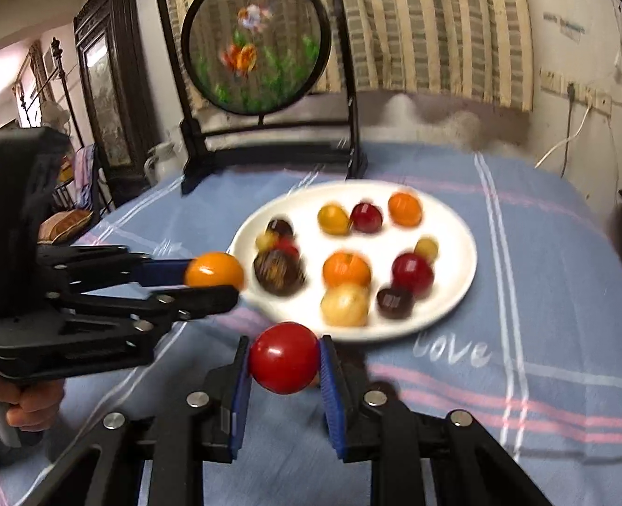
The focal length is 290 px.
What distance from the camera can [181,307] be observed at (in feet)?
0.426

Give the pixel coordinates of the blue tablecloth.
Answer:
(548, 341)

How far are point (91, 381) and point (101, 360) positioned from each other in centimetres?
19.5

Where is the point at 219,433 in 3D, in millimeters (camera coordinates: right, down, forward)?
(-24, 48, 63)

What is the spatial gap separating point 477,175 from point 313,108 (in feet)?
2.743

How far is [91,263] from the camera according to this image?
143 mm

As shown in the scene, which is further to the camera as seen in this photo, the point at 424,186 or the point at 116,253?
the point at 424,186

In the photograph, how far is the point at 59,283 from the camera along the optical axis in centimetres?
10.3

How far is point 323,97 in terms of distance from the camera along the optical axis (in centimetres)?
101.5

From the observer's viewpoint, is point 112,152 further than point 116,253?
Yes

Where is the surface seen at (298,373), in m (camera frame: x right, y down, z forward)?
(-0.004, 0.047, 0.106)

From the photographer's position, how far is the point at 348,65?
14.65 inches

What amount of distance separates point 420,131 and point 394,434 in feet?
3.622

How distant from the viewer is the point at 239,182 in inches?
20.67

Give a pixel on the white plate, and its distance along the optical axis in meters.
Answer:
(455, 229), 0.290 meters

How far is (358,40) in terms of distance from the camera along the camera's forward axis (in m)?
0.741

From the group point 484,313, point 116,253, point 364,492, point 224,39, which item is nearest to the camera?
point 364,492

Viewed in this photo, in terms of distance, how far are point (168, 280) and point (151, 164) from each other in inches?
41.94

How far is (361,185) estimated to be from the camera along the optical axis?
0.381 m

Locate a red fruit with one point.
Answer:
[285,364]
